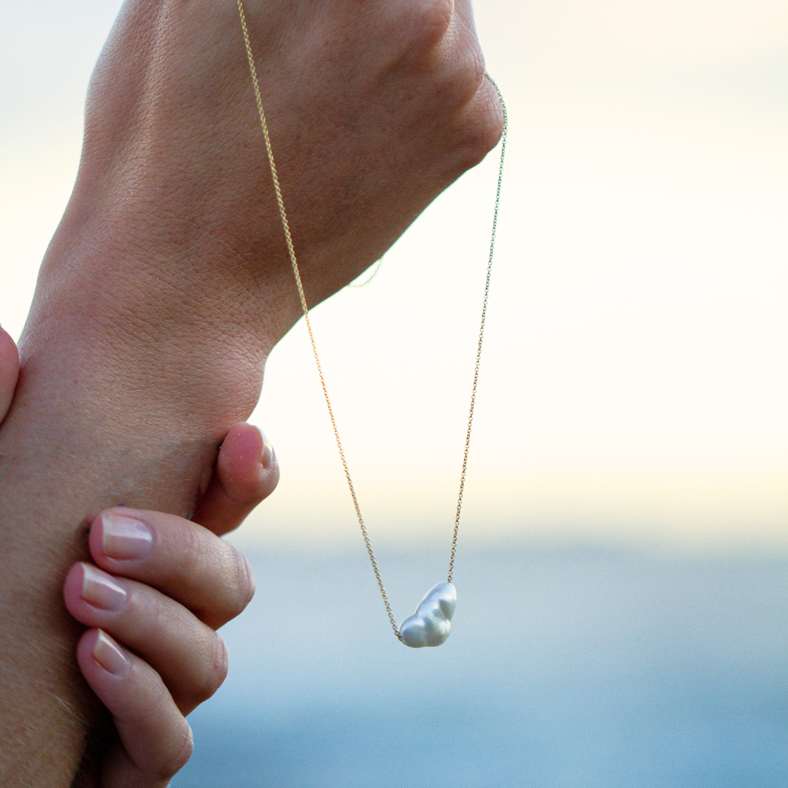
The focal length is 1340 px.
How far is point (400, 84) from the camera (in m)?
0.25
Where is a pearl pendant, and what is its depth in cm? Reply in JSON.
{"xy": [430, 618], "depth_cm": 30.7}
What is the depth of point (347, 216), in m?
0.26
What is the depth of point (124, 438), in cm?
24.7
